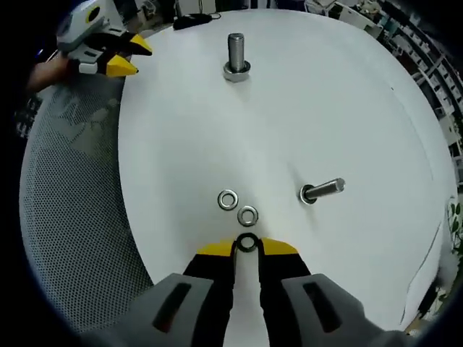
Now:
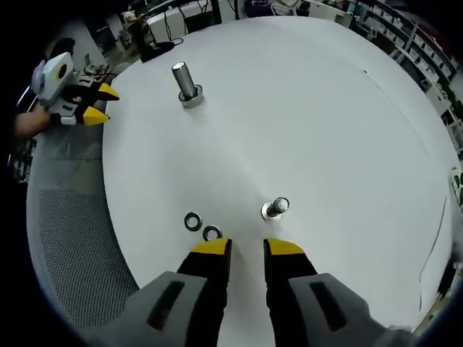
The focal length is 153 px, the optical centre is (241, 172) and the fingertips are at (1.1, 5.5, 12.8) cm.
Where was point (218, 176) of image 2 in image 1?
[259, 156]
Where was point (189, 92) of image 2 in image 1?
[237, 66]
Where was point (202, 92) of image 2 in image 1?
[249, 70]
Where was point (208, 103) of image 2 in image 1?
[252, 81]
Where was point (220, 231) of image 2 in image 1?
[256, 214]
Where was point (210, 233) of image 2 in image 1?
[245, 215]
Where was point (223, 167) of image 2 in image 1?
[265, 148]
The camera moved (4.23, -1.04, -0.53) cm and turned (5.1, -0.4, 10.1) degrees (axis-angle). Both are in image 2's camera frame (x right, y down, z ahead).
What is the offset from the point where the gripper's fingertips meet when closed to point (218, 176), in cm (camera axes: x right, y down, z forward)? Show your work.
In image 1: (259, 156)
Lens distortion: small
With the camera's turn undone = (259, 156) rotated by (-5.1, 0.4, -10.1) degrees = (258, 167)
Parallax in x = 258 − 218 = 40 px
Pixels from centre = 258 − 241 = 17 px
Depth = (focal length × move right − pixels from centre × move ahead) ÷ parallax = (153 × 4.23 − 17 × (-0.53)) ÷ 40 = (647.19 − (-9.01)) ÷ 40 = 656.2 ÷ 40 = 16.4 cm
Right of the camera = (x − centre x) × depth ÷ focal length = (218 − 241) × 16.4 ÷ 153 = -2.5 cm
Down from the camera = (y − centre y) × depth ÷ focal length = (176 − 172) × 16.4 ÷ 153 = 0.4 cm
From the fingertips = (right, down, depth) − fingertips = (-2.5, 0.4, 16.4) − (1.1, 5.5, 12.8) = (-3.6, -5.1, 3.6) cm
Is that point where the fingertips would close? no
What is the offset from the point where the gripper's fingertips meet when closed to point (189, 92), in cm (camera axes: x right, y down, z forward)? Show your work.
In image 1: (237, 66)
Lens distortion: too large to triangulate
Depth ≈ 17.6 cm
Right of the camera ≈ -6.9 cm
Down from the camera ≈ -10.7 cm
From the fingertips = (right, down, depth) − fingertips = (-6.9, -10.7, 17.6) − (1.1, 5.5, 12.8) = (-8.0, -16.2, 4.8) cm
Is that point where the fingertips would close? no
